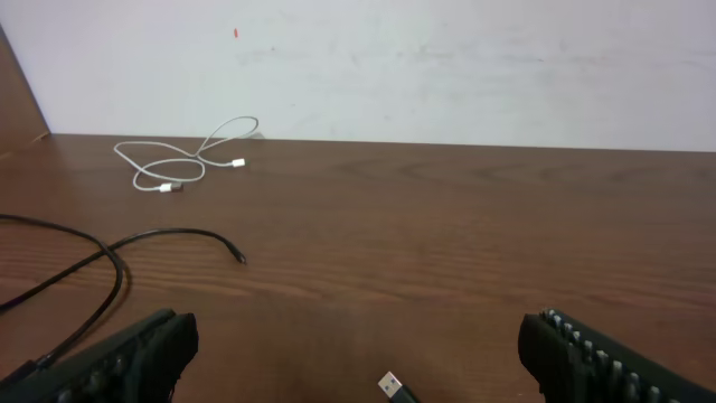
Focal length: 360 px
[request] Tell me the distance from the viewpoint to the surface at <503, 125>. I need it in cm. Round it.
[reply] 59 cm
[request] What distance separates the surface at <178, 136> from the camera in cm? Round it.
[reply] 62 cm
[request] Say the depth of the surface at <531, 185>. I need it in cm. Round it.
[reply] 50 cm
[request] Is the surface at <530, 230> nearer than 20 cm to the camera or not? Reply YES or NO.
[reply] NO
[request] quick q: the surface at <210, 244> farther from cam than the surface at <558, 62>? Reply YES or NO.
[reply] NO
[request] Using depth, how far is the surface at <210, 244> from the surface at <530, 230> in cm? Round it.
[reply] 35 cm
